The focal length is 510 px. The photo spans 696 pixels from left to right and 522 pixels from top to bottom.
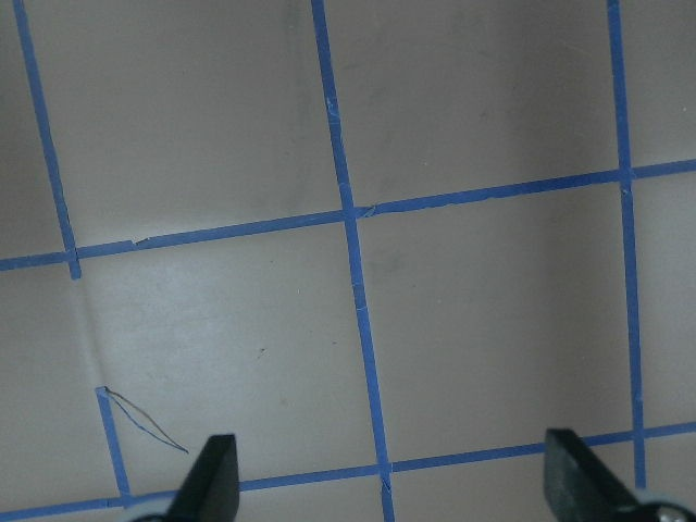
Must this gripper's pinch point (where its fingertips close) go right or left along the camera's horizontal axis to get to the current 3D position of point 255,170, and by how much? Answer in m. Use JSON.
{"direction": "left", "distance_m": 0.093}

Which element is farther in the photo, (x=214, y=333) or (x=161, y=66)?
(x=214, y=333)

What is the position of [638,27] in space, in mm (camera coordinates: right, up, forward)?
(236, 191, 411)

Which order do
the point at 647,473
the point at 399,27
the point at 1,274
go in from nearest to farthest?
the point at 399,27 → the point at 1,274 → the point at 647,473

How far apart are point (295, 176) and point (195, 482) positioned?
0.336 meters

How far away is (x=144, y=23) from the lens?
411mm

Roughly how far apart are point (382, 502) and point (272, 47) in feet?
1.380

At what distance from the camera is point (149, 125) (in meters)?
0.424

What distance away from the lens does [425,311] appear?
1.475 feet

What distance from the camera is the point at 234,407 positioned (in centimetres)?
46.4

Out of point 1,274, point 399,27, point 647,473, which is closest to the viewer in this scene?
point 399,27

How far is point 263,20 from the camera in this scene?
41.1cm

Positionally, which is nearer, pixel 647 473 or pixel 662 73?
pixel 662 73

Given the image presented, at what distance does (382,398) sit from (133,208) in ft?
0.908

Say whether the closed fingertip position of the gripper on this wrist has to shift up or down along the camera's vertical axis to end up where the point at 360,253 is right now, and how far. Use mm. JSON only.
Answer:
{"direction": "up", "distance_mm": 64}

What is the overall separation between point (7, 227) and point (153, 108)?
0.550ft

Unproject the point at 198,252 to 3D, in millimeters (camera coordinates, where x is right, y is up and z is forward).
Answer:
(-132, 7, 441)

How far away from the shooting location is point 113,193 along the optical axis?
1.420ft

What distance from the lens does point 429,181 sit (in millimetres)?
431

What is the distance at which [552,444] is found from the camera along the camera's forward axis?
0.454 ft

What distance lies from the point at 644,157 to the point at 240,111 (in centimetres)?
34.3

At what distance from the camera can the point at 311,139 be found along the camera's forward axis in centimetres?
42.6

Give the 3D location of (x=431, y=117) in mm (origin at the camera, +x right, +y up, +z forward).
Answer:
(68, 120, 423)

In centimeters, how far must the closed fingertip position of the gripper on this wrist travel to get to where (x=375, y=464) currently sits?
34.1

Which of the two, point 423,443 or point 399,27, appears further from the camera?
point 423,443

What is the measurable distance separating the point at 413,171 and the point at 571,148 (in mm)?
134

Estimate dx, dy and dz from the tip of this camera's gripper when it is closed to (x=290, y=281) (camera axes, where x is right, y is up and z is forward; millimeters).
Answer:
(-64, 40, 285)
